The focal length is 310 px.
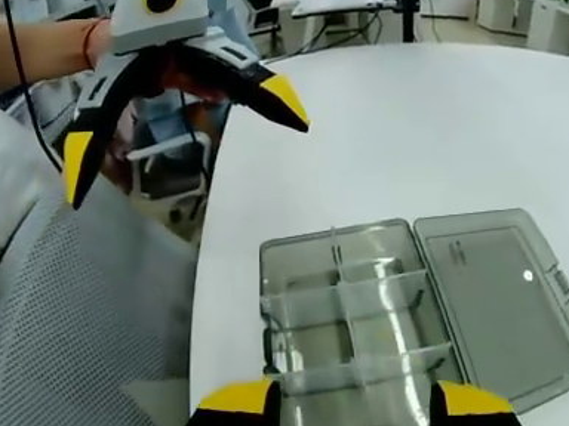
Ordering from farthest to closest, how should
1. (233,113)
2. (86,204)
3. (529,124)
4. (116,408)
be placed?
1. (233,113)
2. (529,124)
3. (86,204)
4. (116,408)

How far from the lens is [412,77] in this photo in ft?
1.684

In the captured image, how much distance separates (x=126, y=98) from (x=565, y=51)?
4.238m

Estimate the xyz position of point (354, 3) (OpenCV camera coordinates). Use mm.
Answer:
(145, -546, 666)

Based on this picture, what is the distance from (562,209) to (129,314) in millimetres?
444

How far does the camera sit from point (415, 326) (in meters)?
0.207

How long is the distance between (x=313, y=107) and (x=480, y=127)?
258 mm

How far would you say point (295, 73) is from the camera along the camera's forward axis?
616 mm

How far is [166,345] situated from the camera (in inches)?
9.81

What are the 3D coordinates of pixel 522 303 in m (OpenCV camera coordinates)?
(0.171, 0.065, 0.174)

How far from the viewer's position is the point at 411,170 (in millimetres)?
330

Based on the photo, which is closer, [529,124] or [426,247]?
[426,247]

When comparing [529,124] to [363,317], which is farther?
[529,124]

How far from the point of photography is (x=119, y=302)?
23.2 cm

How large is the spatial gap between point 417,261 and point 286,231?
0.439 ft

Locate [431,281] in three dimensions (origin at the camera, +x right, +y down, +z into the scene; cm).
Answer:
(9.8, 4.6, 19.1)

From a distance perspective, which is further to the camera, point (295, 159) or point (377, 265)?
point (295, 159)

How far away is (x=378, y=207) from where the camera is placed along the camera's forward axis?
0.302 metres

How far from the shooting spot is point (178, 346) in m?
0.258

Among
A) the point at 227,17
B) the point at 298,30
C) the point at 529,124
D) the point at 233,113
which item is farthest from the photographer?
the point at 298,30

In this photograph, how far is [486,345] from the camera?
6.35 inches

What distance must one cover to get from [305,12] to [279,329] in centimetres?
75.8

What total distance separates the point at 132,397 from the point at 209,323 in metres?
0.096
